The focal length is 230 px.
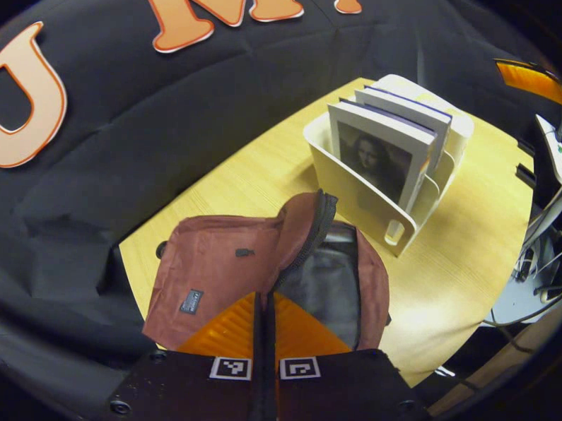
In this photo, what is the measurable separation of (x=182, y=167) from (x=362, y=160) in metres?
0.42

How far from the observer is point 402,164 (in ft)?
0.87

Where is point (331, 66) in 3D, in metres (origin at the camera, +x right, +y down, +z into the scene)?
(0.187, -0.542, 0.602)

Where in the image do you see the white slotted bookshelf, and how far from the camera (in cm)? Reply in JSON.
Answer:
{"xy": [370, 205], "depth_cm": 34.0}

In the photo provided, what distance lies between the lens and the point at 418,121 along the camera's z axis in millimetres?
252

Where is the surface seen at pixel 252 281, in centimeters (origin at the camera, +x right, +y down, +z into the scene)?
(-4.5, 13.5, 35.8)

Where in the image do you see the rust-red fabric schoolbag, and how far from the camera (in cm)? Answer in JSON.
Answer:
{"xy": [222, 269], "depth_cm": 36.9}

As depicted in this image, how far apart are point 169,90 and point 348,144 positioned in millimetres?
359

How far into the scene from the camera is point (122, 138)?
0.35 m

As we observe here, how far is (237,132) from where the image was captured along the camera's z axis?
0.56 meters

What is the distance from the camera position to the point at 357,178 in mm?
313

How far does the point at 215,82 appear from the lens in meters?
0.40

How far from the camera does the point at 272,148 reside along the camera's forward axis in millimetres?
613

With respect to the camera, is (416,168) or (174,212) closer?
(416,168)

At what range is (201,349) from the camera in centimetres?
7.5

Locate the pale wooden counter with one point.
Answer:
(462, 258)

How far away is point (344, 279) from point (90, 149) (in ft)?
1.82

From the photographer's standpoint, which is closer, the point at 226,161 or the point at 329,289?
the point at 329,289

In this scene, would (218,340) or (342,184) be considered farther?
(342,184)

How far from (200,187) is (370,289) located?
0.50m
